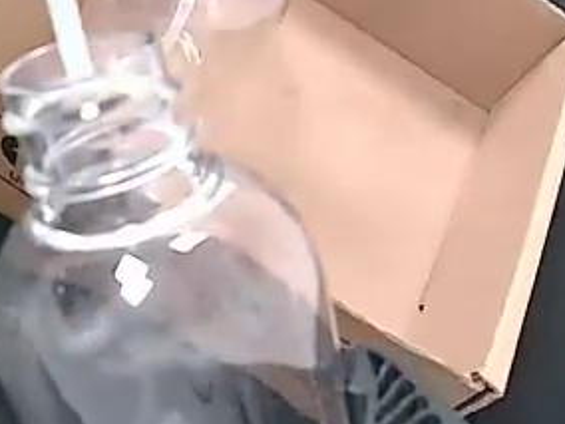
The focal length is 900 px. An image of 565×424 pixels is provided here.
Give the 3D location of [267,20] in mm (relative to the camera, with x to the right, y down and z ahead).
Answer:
(-3, -41, 194)

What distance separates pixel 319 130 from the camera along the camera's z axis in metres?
0.289

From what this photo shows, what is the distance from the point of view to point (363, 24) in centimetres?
32.0

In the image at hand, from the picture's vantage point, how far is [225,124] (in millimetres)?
274

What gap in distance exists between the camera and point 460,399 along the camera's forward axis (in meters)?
0.208

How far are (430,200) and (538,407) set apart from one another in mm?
70

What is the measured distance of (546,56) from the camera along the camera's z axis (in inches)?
11.95

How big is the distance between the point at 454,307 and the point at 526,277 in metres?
0.024

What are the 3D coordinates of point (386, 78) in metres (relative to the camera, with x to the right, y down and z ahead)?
(0.036, -0.046, 0.314)

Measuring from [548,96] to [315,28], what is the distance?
0.266ft

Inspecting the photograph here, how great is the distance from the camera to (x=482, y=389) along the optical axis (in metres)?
0.205

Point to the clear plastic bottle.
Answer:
(182, 359)

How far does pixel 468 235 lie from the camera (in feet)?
0.875

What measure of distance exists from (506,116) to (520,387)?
90 mm

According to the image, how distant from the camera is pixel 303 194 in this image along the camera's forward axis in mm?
273
